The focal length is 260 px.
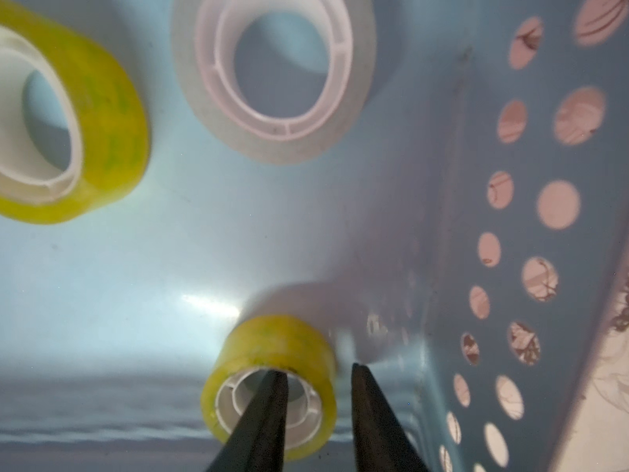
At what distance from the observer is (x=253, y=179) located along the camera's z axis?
8.6 cm

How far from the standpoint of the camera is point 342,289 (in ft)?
0.319

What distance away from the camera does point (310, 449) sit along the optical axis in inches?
3.68

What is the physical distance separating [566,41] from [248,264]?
0.312 feet

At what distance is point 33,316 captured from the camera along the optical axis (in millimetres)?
102

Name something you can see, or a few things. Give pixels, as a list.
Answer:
- yellow transparent tape roll (119, 135)

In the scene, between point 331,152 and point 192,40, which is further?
point 331,152

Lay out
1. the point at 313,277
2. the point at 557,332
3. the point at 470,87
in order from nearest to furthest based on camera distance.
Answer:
the point at 557,332 → the point at 470,87 → the point at 313,277

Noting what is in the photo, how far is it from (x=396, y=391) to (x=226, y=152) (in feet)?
0.357

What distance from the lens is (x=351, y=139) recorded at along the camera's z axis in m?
0.082

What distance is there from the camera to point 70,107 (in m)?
0.063

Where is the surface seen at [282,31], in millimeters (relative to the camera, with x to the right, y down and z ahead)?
(-9, -53, 73)

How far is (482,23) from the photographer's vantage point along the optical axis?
7.0 centimetres

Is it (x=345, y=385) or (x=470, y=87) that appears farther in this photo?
(x=345, y=385)

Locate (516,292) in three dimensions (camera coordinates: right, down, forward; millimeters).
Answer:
(48, 12, 62)

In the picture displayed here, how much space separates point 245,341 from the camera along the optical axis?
9.1 cm

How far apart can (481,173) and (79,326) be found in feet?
0.485

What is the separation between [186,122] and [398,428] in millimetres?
99
